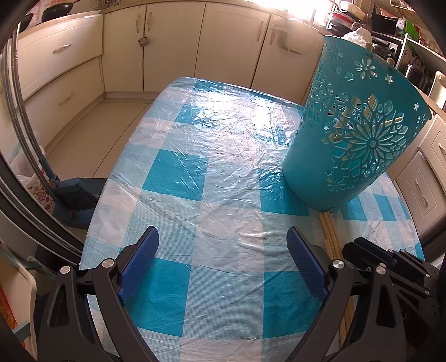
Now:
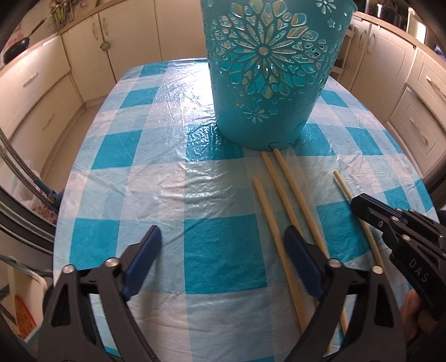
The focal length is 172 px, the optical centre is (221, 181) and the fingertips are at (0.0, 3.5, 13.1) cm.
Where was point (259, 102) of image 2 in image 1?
[345, 177]
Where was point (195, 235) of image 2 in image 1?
[274, 287]
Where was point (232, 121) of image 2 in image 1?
[308, 181]
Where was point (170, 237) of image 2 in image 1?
[251, 288]
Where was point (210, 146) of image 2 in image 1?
[282, 199]
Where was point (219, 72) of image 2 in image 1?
[323, 140]
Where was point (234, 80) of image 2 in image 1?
[336, 154]
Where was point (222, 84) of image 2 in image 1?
[320, 150]
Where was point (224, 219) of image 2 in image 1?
[296, 272]
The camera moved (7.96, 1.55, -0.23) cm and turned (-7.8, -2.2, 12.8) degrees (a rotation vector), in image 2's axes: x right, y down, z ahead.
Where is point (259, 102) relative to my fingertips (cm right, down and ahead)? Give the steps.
In image 1: (345, 177)
Lens distortion: too large to triangulate
Depth by eye: about 11.7 cm
Right of the camera: about 2.9 cm
Down from the camera: about -5.9 cm
Offset = (right, down, depth) - fingertips = (2.9, -5.9, 11.7) - (0.0, 3.5, 13.1) = (2.9, -9.4, -1.4) cm
If I closed now, would that point be between the fingertips? no
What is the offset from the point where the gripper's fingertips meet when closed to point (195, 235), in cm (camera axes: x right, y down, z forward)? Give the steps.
In image 1: (274, 287)
Lens distortion: too large to triangulate
Depth by eye: about 12.0 cm
Right of the camera: about -1.9 cm
Down from the camera: about 4.0 cm
Offset = (right, down, depth) - fingertips = (-1.9, 4.0, 12.0) - (0.0, 3.5, 13.1) = (-1.9, 0.5, -1.1) cm
If I closed now, would that point be between the fingertips? yes
